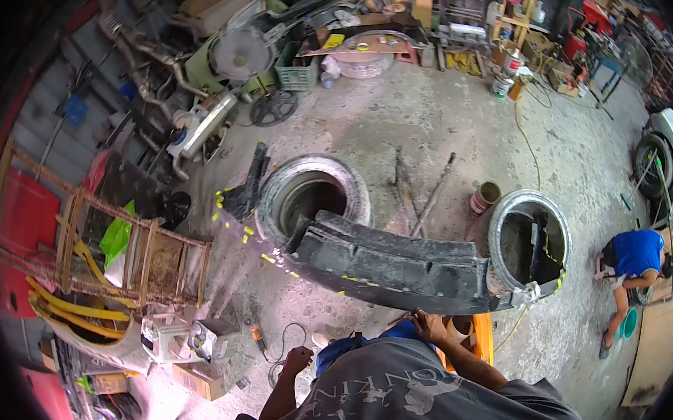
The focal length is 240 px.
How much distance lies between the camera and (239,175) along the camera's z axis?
2000mm

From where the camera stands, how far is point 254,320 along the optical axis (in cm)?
144.1

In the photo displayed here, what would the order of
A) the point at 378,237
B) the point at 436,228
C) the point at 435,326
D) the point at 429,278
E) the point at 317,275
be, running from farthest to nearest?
the point at 436,228, the point at 378,237, the point at 429,278, the point at 317,275, the point at 435,326

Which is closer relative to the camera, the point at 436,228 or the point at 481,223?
the point at 481,223

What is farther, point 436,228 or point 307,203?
point 307,203

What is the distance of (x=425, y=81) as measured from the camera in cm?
193.4

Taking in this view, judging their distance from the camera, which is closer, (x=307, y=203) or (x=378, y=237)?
(x=378, y=237)

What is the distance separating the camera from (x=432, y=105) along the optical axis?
6.009ft

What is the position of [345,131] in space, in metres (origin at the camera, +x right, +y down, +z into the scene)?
(0.068, -0.638, 1.875)

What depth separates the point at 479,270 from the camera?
0.911 metres

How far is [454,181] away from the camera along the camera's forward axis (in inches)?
61.29

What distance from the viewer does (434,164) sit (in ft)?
5.347

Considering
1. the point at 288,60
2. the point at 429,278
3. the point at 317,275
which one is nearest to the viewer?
the point at 317,275

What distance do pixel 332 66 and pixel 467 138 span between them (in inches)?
53.73

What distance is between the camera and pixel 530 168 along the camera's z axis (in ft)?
4.850

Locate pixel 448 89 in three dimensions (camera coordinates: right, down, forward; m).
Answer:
(1.052, -1.130, 1.877)

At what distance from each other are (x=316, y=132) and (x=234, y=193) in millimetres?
1027

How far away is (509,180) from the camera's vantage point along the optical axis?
1.468 m

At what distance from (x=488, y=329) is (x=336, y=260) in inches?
31.49

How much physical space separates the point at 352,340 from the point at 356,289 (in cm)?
18.3

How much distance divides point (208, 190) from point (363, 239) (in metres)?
1.646

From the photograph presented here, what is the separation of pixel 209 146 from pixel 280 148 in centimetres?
77.5

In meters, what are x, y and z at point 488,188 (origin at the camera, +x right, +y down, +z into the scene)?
(1.050, -0.140, 1.417)
